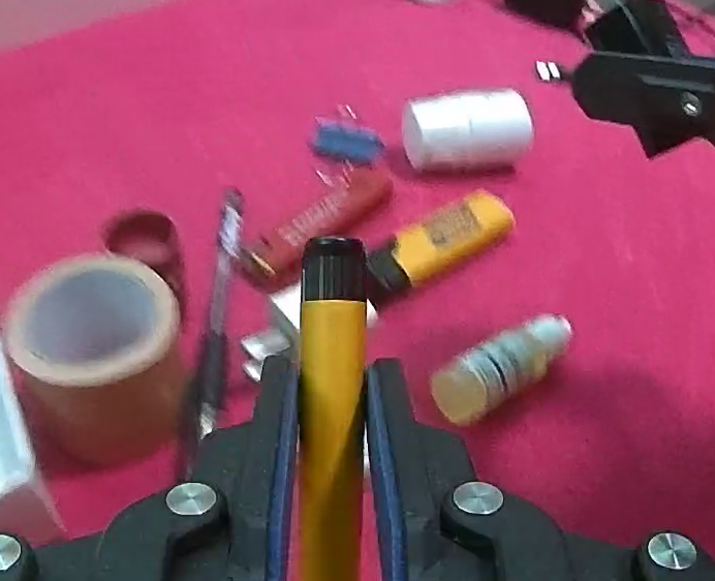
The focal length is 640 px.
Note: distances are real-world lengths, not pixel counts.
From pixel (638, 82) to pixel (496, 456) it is 129 millimetres.
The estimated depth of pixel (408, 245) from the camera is 259 millimetres.
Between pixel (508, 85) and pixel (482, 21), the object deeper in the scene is pixel (482, 21).
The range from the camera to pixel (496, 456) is 210 millimetres.
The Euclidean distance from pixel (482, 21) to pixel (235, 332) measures 355 millimetres.
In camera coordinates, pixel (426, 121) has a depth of 294 millimetres.
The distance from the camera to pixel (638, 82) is 145 millimetres.
